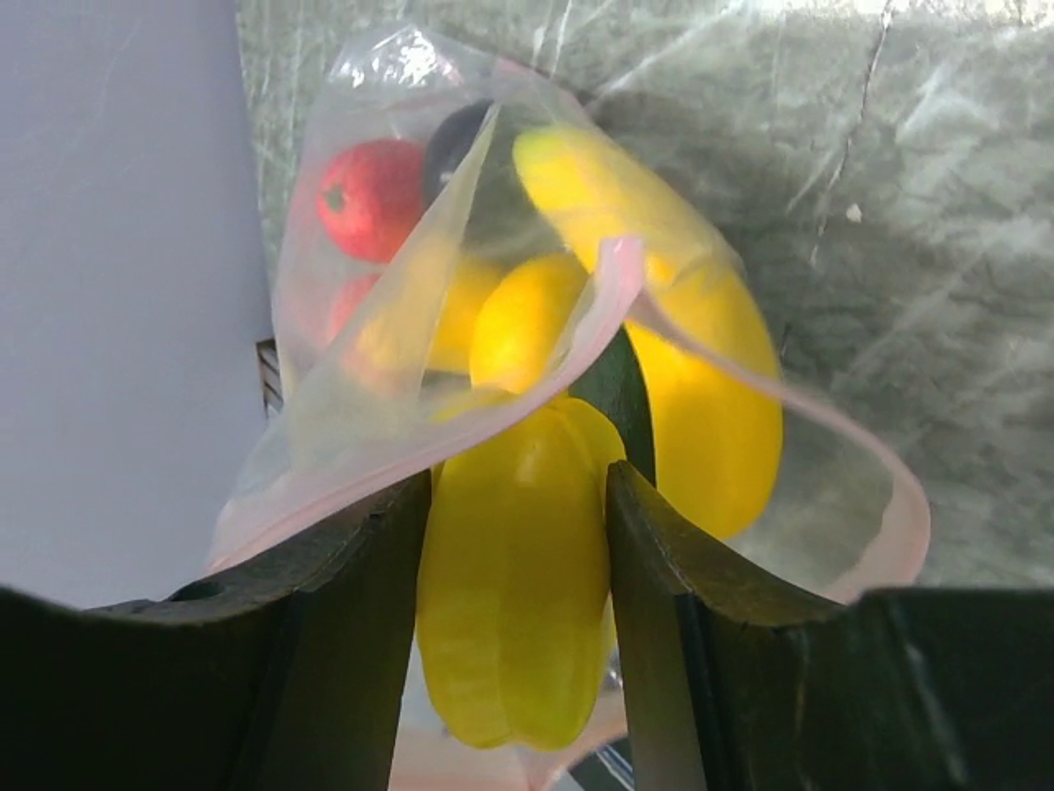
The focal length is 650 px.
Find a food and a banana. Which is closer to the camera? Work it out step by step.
Food: pixel (514, 622), depth ≈ 12.9 cm
Banana: pixel (718, 429), depth ≈ 17.6 cm
Comparison: 12.9 < 17.6
Closer: food
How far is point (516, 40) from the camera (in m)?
0.292
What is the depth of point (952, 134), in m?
0.180
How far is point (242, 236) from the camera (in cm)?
61.2
